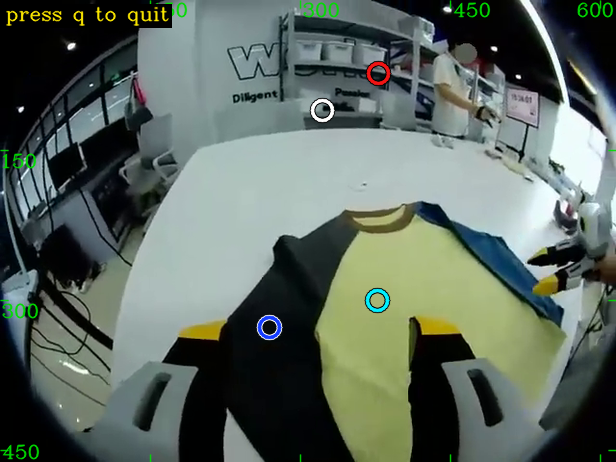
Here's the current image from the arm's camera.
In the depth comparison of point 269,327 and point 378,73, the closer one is point 269,327.
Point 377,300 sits 21.7 cm from the camera.
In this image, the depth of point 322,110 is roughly 187.0 cm.
